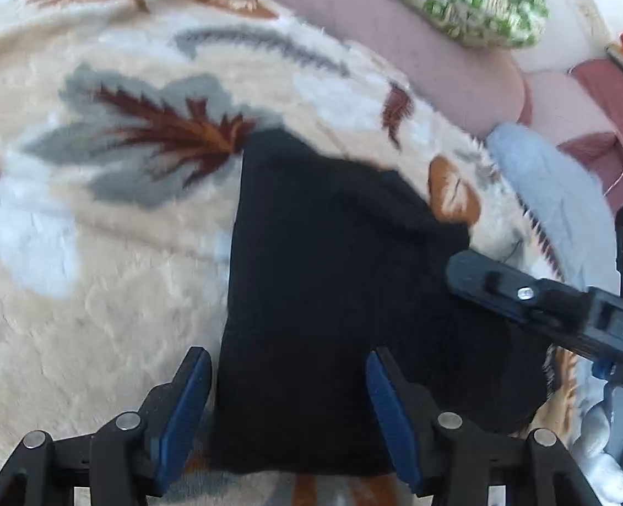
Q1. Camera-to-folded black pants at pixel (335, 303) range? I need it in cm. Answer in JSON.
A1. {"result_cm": 15.6}

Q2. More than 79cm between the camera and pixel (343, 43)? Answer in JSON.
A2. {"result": false}

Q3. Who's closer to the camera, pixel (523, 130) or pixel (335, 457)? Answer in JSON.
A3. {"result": "pixel (335, 457)"}

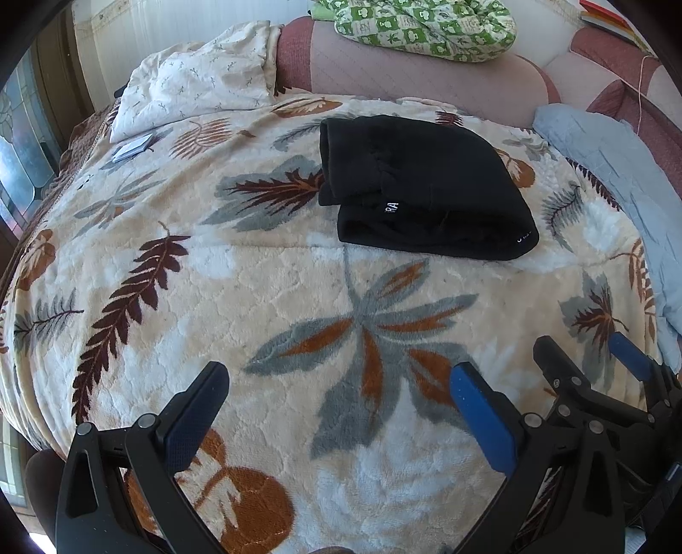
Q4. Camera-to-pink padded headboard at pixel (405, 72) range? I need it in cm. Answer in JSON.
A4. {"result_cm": 42.2}

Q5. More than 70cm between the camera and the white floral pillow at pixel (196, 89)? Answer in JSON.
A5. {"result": false}

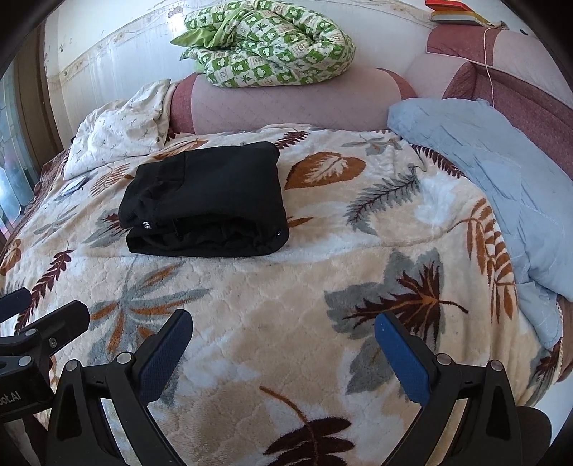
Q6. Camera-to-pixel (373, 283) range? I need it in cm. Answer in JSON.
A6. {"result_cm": 18.8}

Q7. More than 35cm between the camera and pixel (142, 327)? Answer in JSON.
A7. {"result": false}

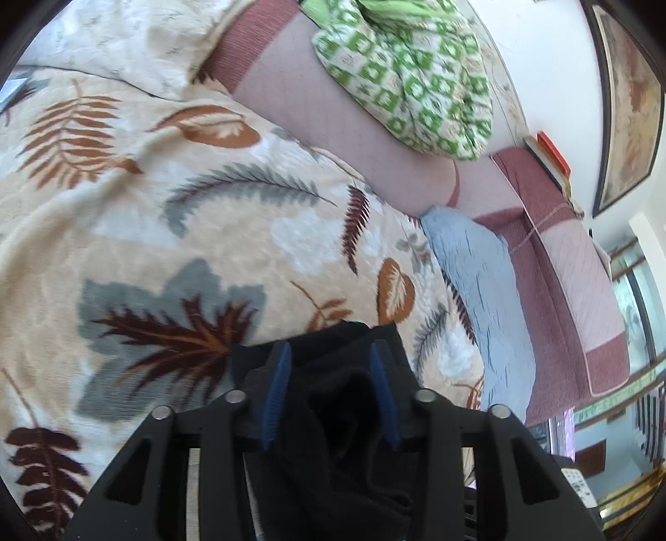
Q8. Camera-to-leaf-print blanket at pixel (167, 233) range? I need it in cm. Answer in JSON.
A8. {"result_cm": 17.2}

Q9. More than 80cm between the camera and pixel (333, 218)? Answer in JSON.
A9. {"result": false}

